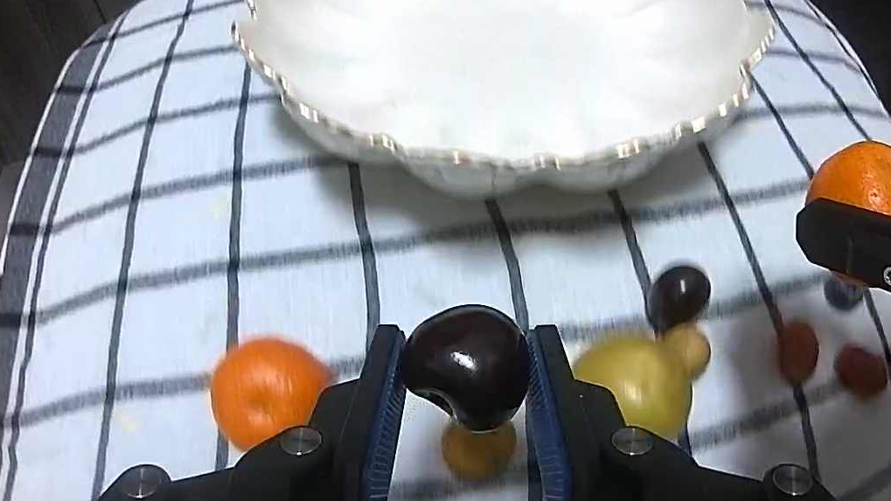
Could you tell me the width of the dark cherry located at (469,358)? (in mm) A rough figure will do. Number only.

28

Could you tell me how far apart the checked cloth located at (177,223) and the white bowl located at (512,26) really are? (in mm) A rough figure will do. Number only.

219

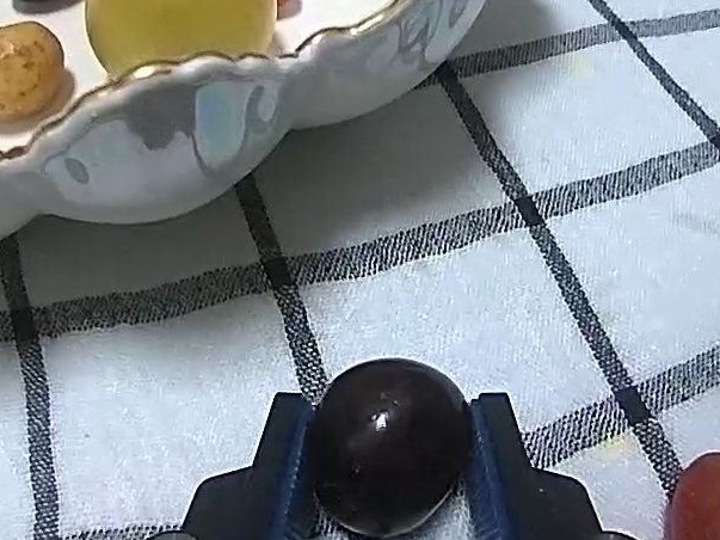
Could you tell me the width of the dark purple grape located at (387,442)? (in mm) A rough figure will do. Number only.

25

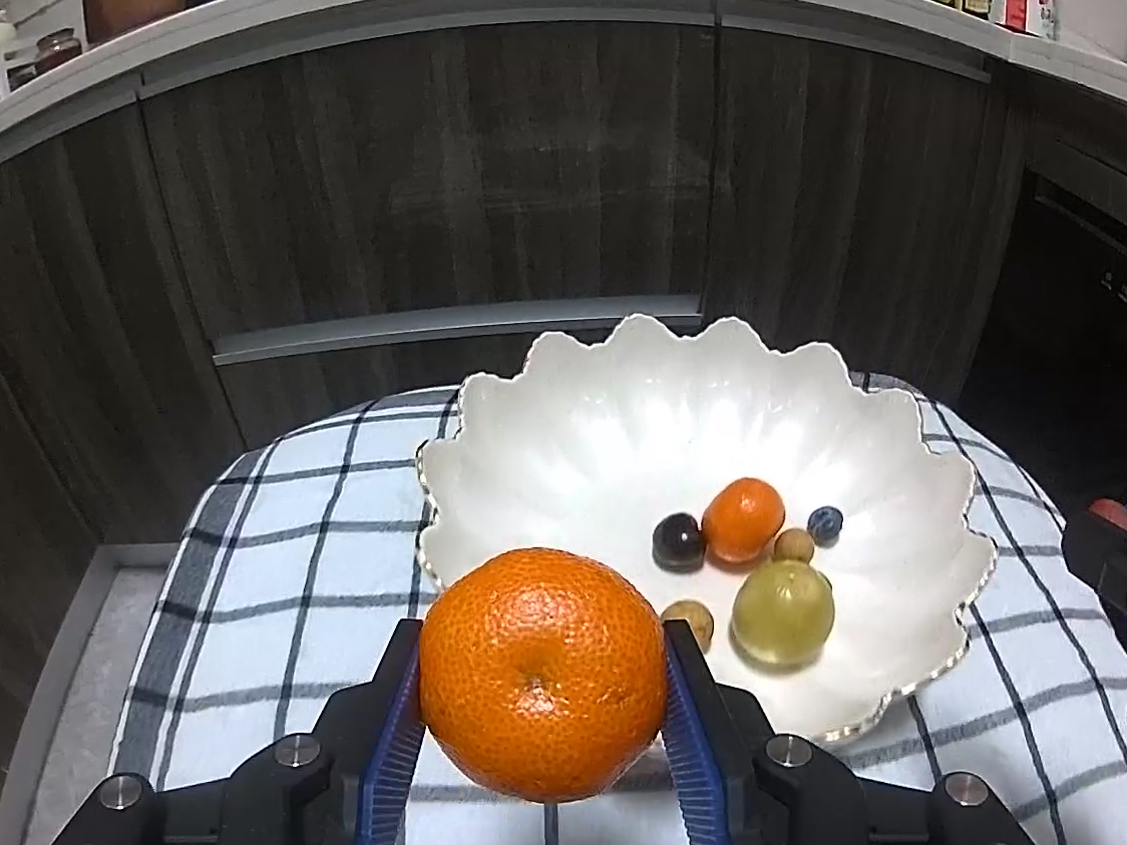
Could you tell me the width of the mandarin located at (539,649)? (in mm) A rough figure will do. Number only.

41

